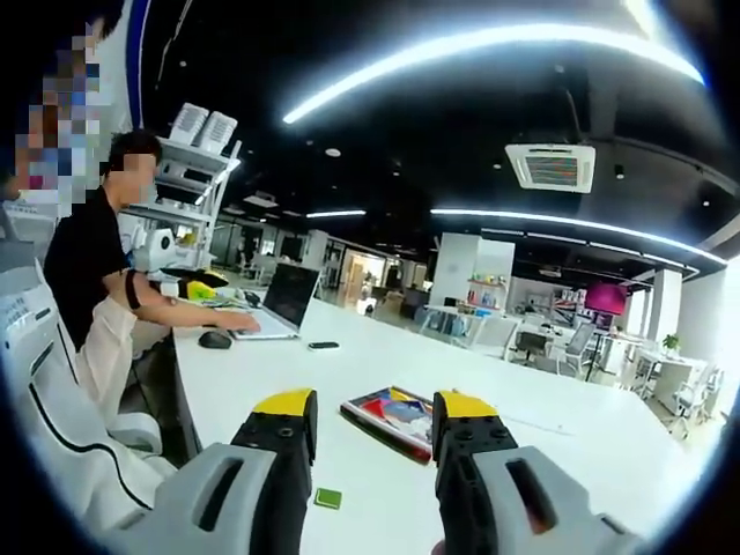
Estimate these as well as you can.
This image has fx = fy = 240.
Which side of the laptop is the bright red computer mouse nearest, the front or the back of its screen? The mouse is black, not red; front.
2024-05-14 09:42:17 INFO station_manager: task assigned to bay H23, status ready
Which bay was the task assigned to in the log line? The task was assigned to bay H23.
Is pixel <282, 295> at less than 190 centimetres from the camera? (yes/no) Yes
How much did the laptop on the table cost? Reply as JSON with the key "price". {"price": "can't tell from the photo"}
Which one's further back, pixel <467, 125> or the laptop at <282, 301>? pixel <467, 125>
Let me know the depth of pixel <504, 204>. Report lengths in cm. 323
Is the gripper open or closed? The gripper is open, with its two jaws apart.
